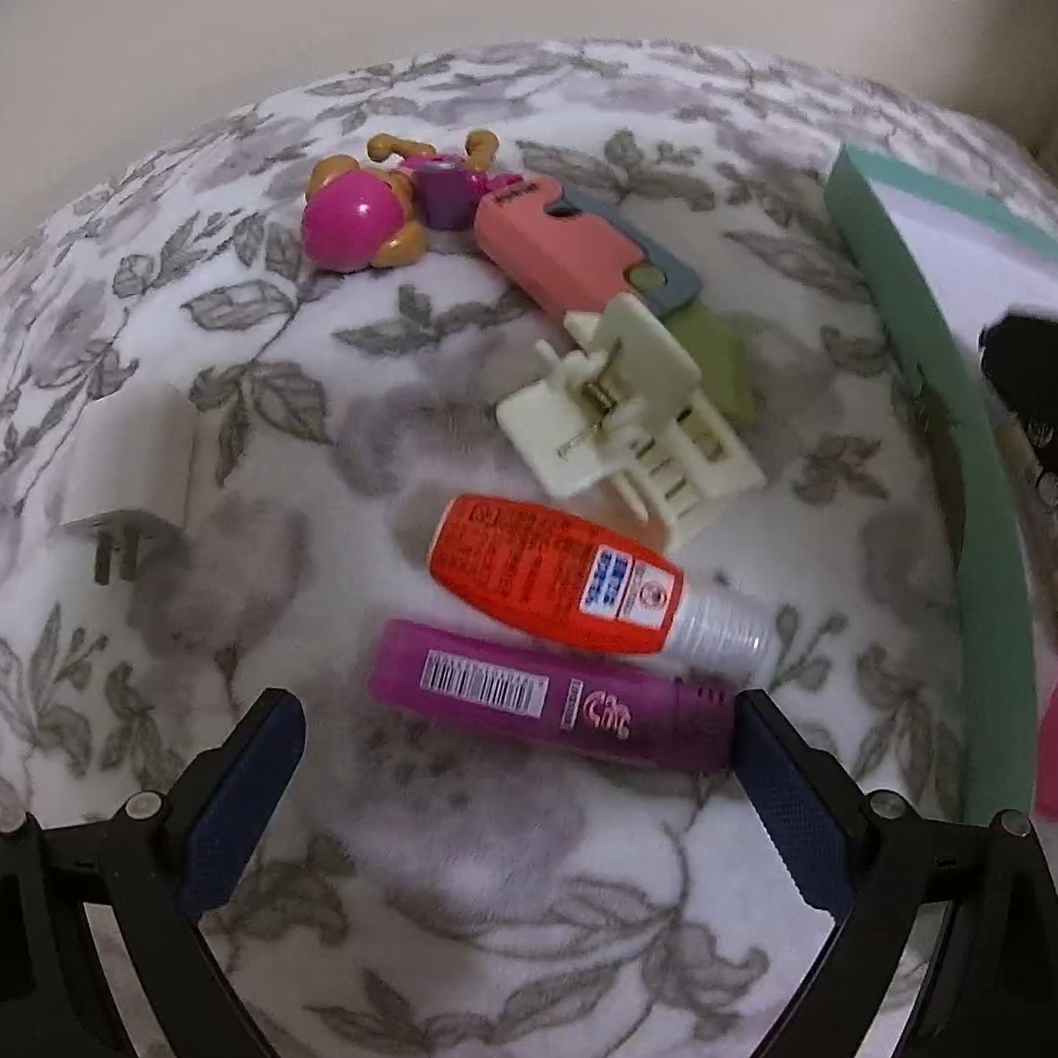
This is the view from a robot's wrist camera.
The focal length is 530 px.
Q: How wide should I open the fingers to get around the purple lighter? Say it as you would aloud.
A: two centimetres
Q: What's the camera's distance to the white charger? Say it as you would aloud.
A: twelve centimetres
